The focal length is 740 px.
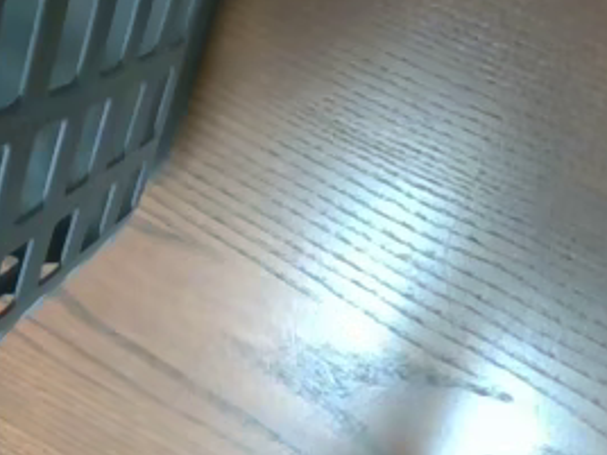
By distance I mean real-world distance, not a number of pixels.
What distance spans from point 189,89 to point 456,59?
0.355 ft

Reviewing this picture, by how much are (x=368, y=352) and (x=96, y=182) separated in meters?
0.142

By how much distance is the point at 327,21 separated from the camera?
0.271m

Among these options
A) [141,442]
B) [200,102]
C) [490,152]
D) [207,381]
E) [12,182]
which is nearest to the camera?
[12,182]

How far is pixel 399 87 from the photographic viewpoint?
271 mm

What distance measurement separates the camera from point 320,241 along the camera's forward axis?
0.303 m

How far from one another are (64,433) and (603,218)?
0.281 m

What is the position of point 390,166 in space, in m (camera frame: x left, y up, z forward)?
(-0.034, 0.024, 0.283)

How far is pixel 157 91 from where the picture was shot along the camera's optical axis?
248 millimetres

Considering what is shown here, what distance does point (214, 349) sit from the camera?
0.340 meters

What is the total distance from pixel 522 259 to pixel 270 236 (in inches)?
4.03

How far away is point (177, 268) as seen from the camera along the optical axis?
0.331m

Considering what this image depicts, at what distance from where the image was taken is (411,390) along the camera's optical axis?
31.4 centimetres

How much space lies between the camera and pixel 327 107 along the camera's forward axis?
0.929ft

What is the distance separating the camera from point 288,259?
0.311 m

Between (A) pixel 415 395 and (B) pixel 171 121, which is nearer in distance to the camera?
(B) pixel 171 121

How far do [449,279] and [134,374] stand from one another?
0.161 m

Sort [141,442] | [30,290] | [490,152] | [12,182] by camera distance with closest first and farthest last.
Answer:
[12,182], [30,290], [490,152], [141,442]

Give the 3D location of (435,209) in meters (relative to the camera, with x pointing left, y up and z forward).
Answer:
(-0.051, 0.007, 0.283)

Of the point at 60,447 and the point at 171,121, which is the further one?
the point at 60,447

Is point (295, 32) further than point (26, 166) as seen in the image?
Yes

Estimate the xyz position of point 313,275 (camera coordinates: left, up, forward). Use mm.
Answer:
(-5, -19, 310)

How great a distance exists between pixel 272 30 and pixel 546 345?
0.531ft
